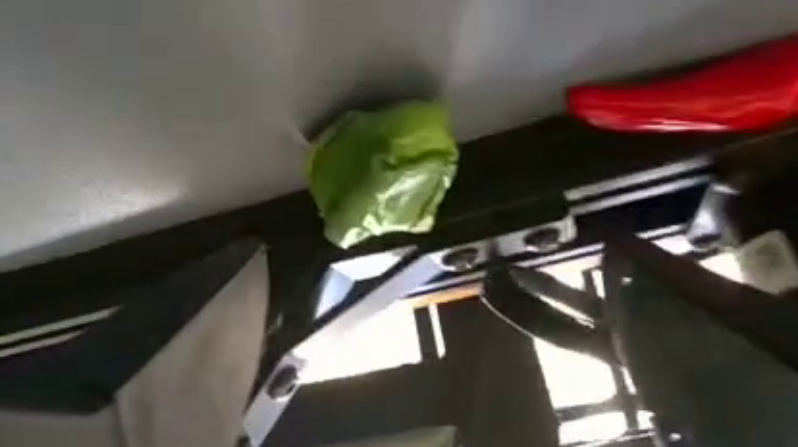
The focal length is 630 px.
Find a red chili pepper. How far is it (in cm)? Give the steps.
Pixel: (781, 78)
Edges: (738, 55), (755, 128)
Size in the image = √((755 − 738)² + (128 − 55)²) = 75 px
Physical size ≈ 1.6 cm
Distance = focal length × physical size ÷ size in the image = 630 × 1.6 ÷ 75 = 13.4 cm
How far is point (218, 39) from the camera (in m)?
0.106
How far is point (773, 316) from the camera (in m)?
0.072
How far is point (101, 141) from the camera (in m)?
0.130
